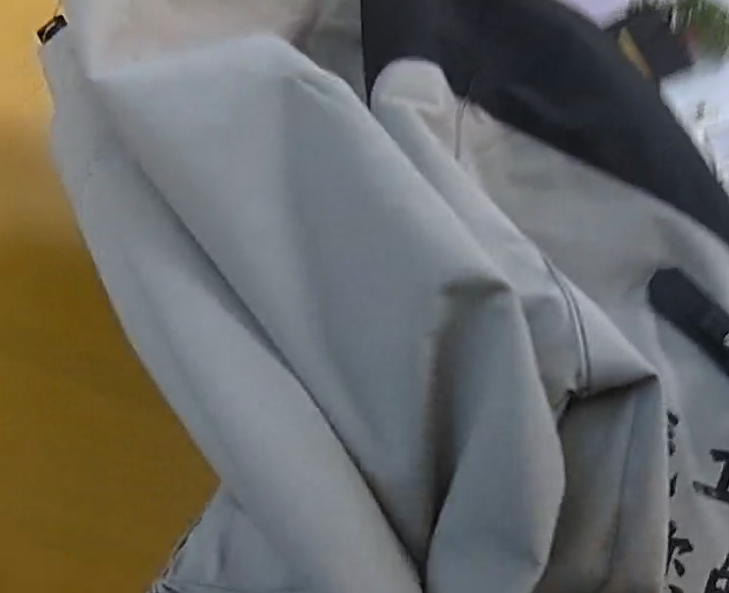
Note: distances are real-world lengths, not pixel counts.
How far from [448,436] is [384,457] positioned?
11mm

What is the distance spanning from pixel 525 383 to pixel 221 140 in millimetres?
66

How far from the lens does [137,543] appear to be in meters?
0.200

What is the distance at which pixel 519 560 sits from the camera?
84 millimetres

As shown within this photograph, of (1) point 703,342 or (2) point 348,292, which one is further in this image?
(1) point 703,342

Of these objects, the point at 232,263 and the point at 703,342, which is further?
the point at 703,342

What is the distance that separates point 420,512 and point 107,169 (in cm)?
8.3

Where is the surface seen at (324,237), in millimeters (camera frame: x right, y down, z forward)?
(-7, -10, 99)

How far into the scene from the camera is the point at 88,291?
226 millimetres

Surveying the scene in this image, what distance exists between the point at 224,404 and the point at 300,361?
0.014 m

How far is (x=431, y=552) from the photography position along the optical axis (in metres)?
0.090

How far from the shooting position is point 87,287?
0.227 metres

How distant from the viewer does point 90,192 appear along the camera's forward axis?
4.10 inches

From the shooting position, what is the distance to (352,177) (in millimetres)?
99

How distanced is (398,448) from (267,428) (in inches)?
0.83

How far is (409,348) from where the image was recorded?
0.093m

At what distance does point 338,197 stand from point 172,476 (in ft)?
0.543

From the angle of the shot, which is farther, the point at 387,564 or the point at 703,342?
the point at 703,342

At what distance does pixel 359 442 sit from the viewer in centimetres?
9.4

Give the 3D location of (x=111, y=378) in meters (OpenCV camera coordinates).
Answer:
(-0.100, 0.029, 0.220)

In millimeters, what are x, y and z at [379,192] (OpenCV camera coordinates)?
(2, -17, 98)
